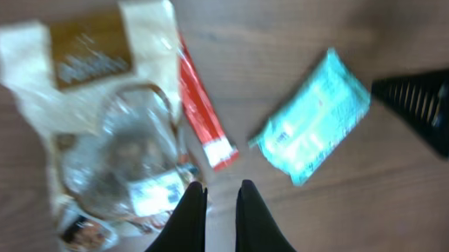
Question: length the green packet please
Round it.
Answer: My estimate is 0.13 metres.

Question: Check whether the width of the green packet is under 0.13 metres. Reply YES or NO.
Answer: YES

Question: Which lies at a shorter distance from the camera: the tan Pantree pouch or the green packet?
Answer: Going with the tan Pantree pouch.

